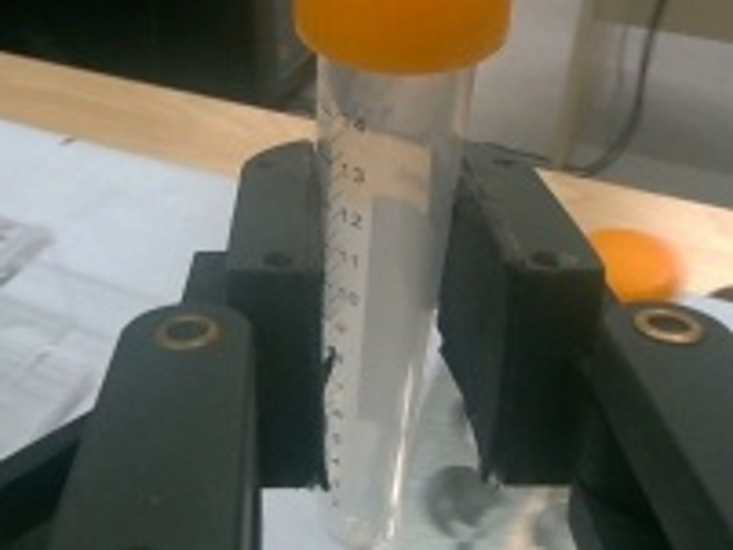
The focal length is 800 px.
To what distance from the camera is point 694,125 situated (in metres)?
1.82

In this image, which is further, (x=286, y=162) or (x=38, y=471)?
(x=286, y=162)

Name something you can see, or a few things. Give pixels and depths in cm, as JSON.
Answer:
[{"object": "orange-capped tube", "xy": [392, 147], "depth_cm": 7.3}]

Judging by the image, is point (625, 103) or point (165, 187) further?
point (625, 103)

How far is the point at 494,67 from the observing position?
204.3cm

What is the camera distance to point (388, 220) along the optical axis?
79mm

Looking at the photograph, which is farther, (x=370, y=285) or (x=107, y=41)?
(x=107, y=41)

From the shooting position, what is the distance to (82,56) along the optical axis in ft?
4.71

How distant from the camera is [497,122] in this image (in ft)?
5.99

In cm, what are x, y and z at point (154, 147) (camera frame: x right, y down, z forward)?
(-12.3, -7.4, 45.2)

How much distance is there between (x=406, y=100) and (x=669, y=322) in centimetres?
3.2

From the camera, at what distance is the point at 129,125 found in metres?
0.47

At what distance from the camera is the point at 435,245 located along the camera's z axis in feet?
0.28

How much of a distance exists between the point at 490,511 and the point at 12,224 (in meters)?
0.17

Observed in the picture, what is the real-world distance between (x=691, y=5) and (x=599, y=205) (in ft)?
3.58

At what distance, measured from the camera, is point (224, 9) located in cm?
143.7

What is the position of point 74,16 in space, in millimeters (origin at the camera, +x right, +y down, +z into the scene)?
(-529, -468, 1379)

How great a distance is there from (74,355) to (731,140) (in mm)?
1768
